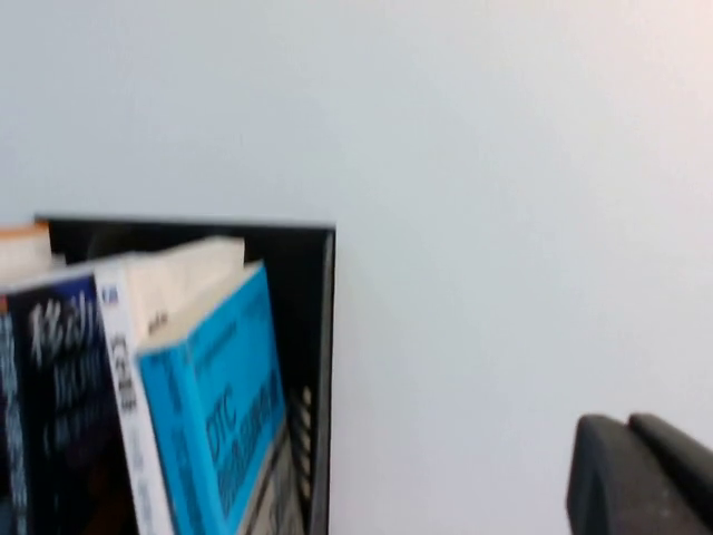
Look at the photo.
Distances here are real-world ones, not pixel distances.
Operator: how far is it the point at 647,408 to the point at 584,459
Round it.
Robot: ~42 centimetres
Operator: Tell me the distance from the viewpoint to the point at 647,408. Round it.
Robot: ~49 centimetres
Operator: Need depth of the point at 584,459 from the camera. Round it.
Robot: ~11 centimetres
Operator: From the viewpoint of this shot, is the point at 658,451 under 6.4 centimetres away?
Robot: No
